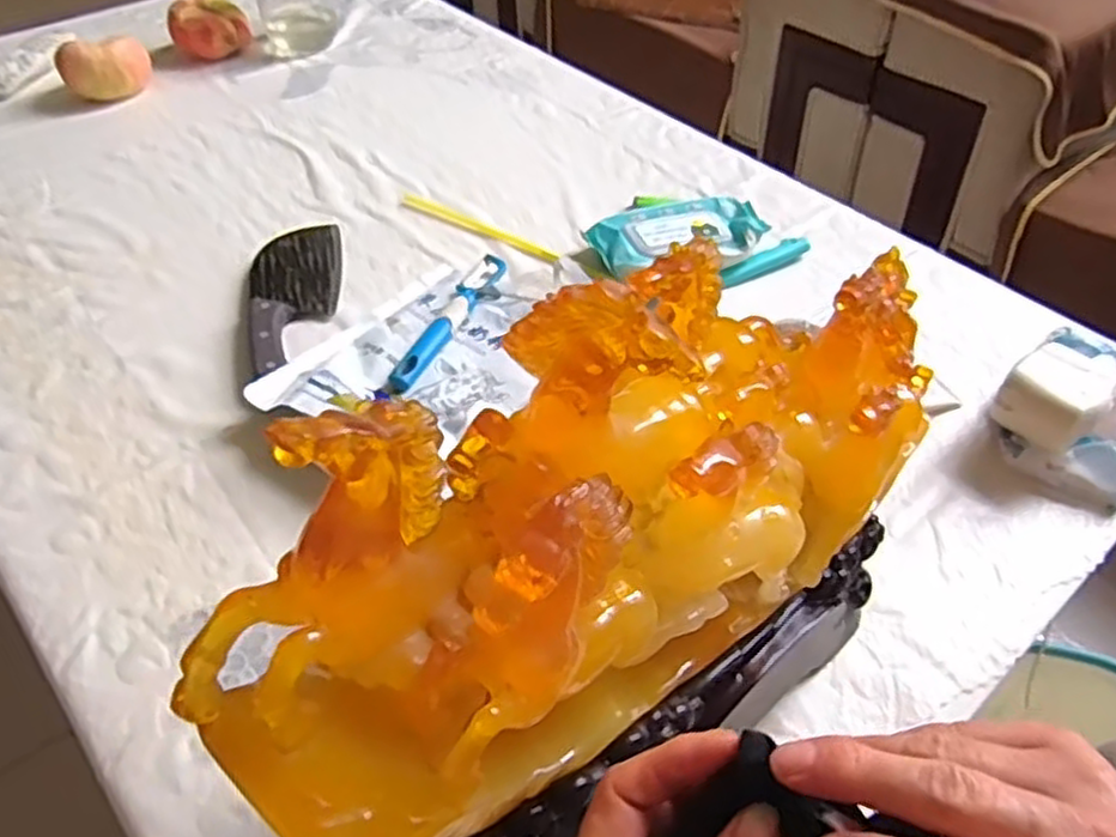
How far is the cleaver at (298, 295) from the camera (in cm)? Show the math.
Edge pixels: (337, 225), (252, 379)
Real size ~ 15.8 cm
Size in the image = sqrt((337 - 252)**2 + (379 - 225)**2) = 176 px
Focal length ~ 830 px
Distance from the camera = focal length * real size / size in the image = 830 * 15.8 / 176 = 74.5 cm
